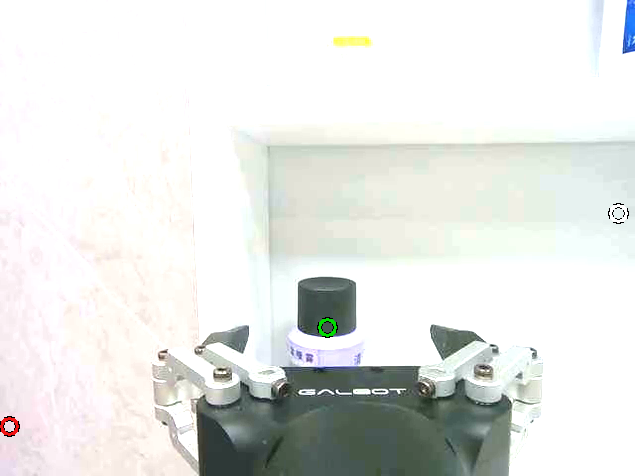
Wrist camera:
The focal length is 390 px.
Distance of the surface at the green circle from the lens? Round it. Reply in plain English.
I'd estimate 22 cm.
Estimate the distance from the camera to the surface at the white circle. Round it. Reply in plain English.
About 27 cm.
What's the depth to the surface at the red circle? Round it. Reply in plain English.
Estimated at 34 cm.
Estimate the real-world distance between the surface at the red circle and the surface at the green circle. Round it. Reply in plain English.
33 cm or so.
